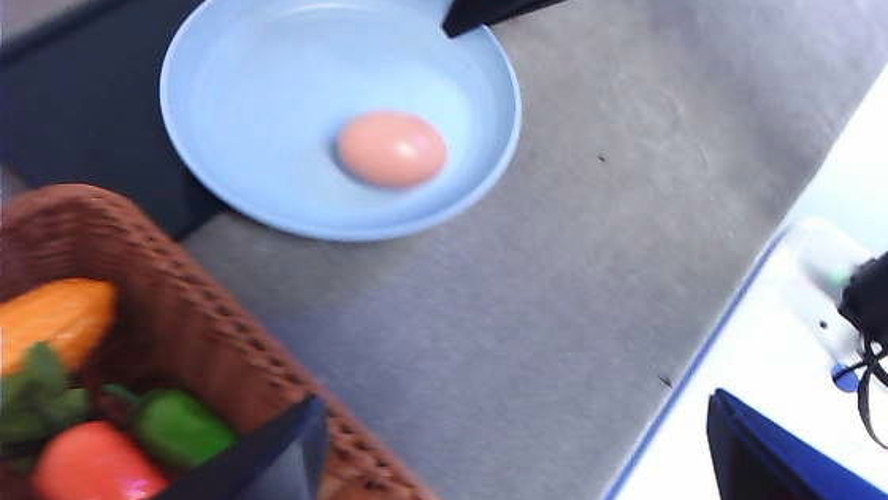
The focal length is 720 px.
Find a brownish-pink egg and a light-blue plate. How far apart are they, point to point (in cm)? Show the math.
Brownish-pink egg: at (392, 150), depth ≈ 43.7 cm
Light-blue plate: at (270, 64), depth ≈ 47.6 cm
Difference in the image plane ≈ 10.6 cm
Depth difference = 47.6 − 43.7 = 3.9 cm
Total distance = √(difference in the image plane² + depth difference²) = √(10.6² + 3.9²) = 11.3 cm
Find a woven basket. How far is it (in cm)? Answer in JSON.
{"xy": [175, 319], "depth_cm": 34.9}
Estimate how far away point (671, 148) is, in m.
0.54
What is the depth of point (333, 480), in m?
0.33
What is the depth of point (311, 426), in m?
0.11
